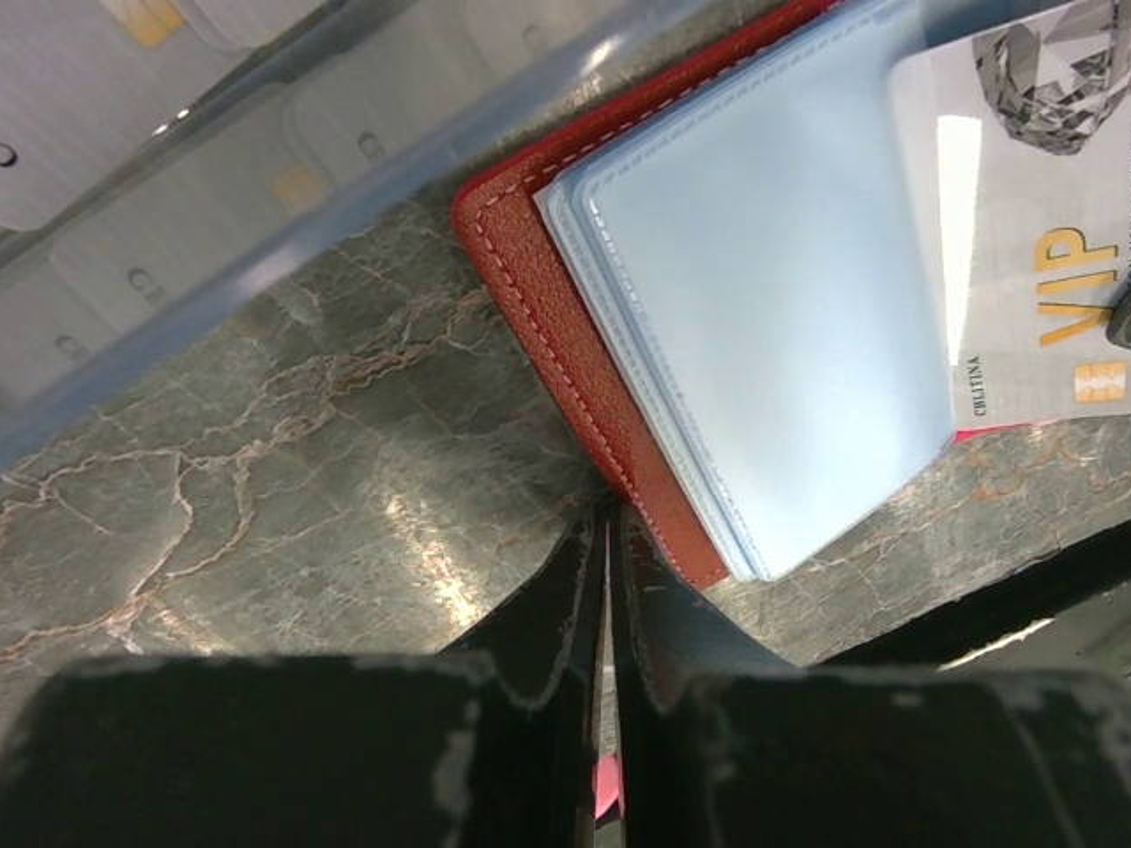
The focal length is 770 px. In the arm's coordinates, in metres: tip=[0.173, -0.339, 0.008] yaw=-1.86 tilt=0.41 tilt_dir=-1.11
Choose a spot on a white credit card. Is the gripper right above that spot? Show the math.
White credit card: pixel (18, 92)
Spot straight below the gripper: (603, 514)
Error right in the image ~ -0.064 m
Error up in the image ~ 0.084 m
Image right, in the arm's axes = (cos(yaw), sin(yaw)) = (cos(-1.86), sin(-1.86)) = (-0.285, -0.958)
Image up, in the arm's axes = (-sin(yaw), cos(yaw)) = (0.958, -0.285)
Move = error right * image right + error up * image up = -0.064 * (-0.285, -0.958) + 0.084 * (0.958, -0.285) = (0.099, 0.037) m
Target = tip + move = (0.173, -0.339) + (0.099, 0.037) = (0.272, -0.302) m
Length of the move = sqrt(0.099**2 + 0.037**2) = 0.106 m
Lined up (within 0.02 m)? 0.106 >= 0.02, so no
